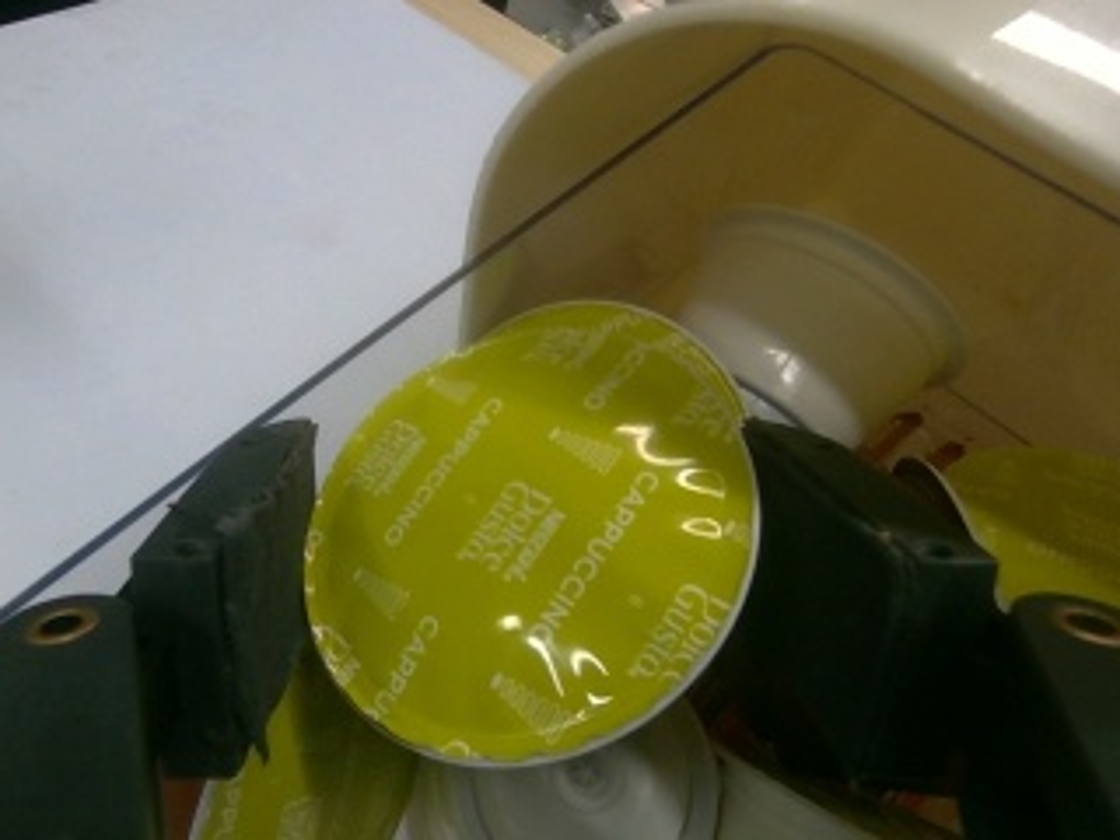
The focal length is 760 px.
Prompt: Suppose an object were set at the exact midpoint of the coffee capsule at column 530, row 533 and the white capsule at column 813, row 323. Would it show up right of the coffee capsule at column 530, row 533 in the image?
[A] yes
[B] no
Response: [A] yes

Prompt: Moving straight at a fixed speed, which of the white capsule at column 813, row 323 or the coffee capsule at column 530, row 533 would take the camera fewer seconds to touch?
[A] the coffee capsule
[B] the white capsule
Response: [A] the coffee capsule

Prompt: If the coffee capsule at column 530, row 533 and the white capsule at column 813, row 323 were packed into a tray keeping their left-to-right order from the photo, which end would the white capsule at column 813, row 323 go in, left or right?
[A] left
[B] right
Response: [B] right

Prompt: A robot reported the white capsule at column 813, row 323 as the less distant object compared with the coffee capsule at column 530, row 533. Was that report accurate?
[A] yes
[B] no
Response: [B] no

